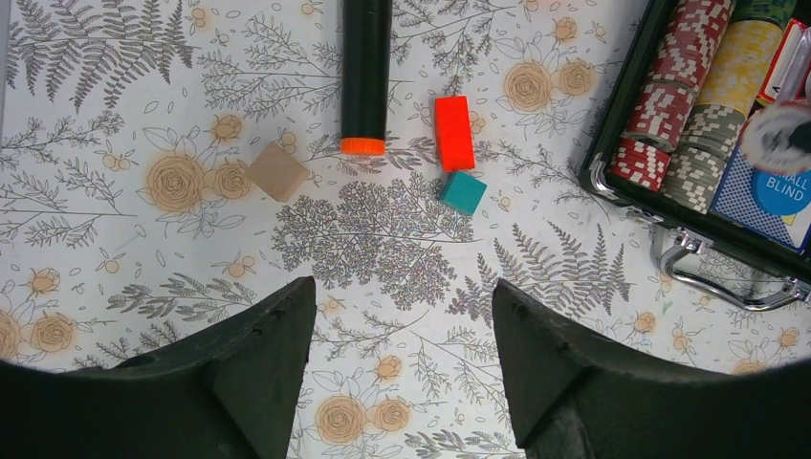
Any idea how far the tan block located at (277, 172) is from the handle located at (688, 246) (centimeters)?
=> About 31.2 cm, straight-line.
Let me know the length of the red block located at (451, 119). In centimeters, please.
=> around 5.5 cm
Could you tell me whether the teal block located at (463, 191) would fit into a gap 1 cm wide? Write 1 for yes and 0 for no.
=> 0
